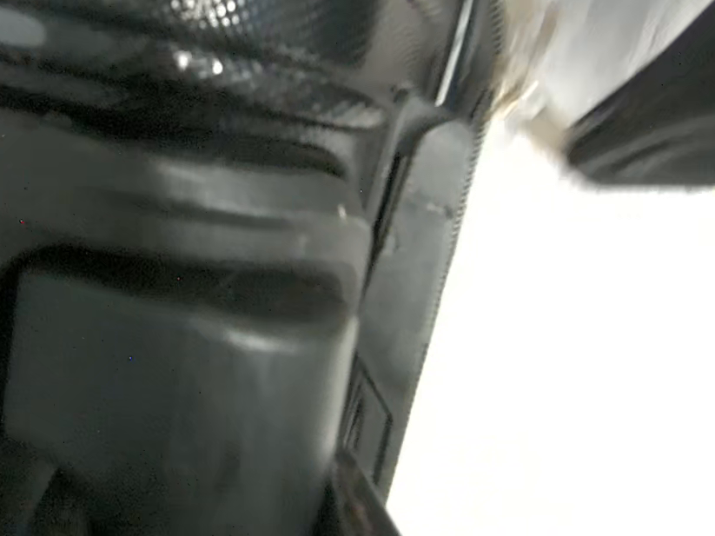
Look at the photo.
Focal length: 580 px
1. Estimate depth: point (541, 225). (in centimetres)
26.4 cm
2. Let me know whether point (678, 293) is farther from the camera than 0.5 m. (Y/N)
N
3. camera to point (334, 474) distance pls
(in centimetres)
9.0 cm
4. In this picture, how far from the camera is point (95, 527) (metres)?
0.064 m
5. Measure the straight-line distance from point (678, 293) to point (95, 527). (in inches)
9.7 in
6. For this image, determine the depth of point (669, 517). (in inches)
10.9 in
